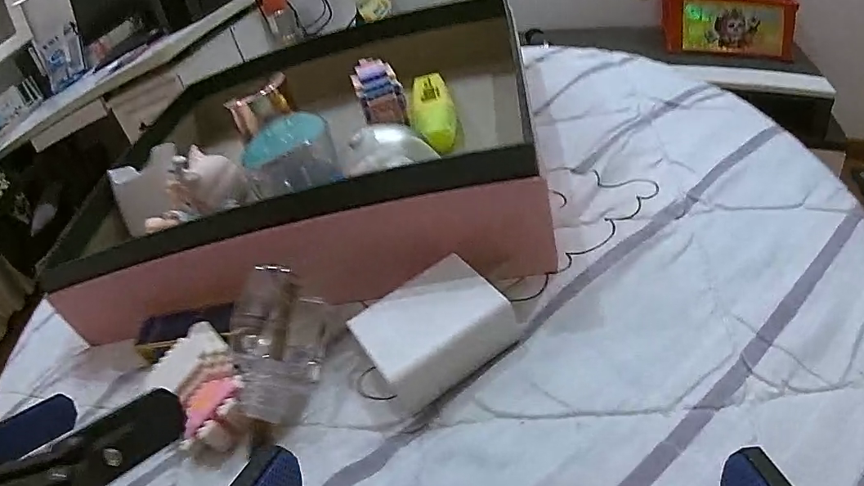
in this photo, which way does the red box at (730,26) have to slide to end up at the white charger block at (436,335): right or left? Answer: Left
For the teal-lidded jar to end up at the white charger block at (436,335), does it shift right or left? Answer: Right
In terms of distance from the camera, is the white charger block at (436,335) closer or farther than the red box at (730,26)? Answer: Closer
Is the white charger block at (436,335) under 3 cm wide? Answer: No
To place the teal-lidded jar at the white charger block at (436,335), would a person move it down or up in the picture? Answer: Down
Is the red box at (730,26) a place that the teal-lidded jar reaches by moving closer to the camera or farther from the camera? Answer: Farther
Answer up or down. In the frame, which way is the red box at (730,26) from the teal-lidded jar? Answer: Up
